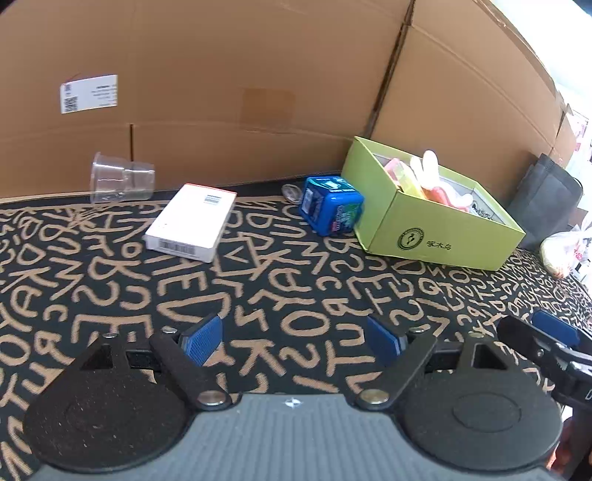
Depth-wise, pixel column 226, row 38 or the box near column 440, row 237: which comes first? Should be pixel column 226, row 38.
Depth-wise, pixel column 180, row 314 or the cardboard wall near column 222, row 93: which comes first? Should be pixel column 180, row 314.
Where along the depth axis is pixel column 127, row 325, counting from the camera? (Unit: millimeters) Its depth is about 175 mm.
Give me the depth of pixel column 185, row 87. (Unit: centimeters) Close to 27 cm.
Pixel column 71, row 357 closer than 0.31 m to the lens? yes
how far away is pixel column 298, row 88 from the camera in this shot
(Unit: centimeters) I'd say 31 cm.
